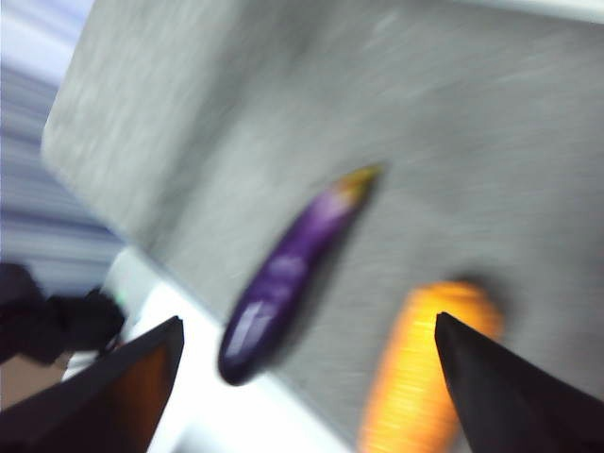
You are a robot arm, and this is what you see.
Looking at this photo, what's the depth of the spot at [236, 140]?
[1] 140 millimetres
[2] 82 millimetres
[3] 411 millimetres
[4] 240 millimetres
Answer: 3
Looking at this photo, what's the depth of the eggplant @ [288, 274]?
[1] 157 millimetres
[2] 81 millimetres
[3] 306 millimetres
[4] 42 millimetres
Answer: 3
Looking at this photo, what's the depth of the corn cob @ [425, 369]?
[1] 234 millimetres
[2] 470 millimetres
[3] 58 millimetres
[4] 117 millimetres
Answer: 1
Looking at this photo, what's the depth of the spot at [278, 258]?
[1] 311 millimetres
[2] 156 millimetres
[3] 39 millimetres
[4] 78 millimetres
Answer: 1
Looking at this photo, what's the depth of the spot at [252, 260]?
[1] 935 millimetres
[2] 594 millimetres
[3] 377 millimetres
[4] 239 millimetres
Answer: 3
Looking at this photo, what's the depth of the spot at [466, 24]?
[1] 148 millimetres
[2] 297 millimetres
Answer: 2
